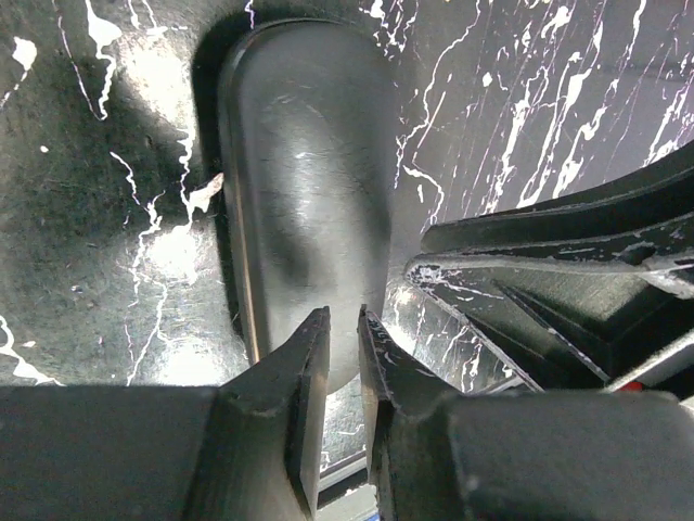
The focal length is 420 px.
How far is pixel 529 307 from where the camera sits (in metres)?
0.139

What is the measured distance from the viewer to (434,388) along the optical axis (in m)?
0.080

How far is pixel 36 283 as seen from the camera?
14.2 centimetres

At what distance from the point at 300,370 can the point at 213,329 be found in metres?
0.113

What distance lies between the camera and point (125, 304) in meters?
0.162

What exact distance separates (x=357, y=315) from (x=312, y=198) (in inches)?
2.51

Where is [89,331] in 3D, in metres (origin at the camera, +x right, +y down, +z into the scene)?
(-0.099, 0.025, 0.159)

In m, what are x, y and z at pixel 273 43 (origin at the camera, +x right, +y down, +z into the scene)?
(-0.024, -0.069, 0.132)

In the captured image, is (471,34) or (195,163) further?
(471,34)

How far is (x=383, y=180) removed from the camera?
178mm

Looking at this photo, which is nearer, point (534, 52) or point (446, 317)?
point (534, 52)

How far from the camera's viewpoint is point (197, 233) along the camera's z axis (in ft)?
0.542

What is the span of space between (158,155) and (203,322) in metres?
0.075

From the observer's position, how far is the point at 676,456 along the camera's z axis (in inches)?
1.23

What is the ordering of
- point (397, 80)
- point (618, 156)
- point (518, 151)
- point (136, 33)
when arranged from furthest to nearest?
point (618, 156) > point (518, 151) > point (397, 80) > point (136, 33)

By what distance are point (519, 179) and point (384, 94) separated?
140 millimetres

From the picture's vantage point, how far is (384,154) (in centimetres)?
17.4

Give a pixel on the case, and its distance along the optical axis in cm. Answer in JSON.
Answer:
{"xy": [309, 185], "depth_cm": 15.6}
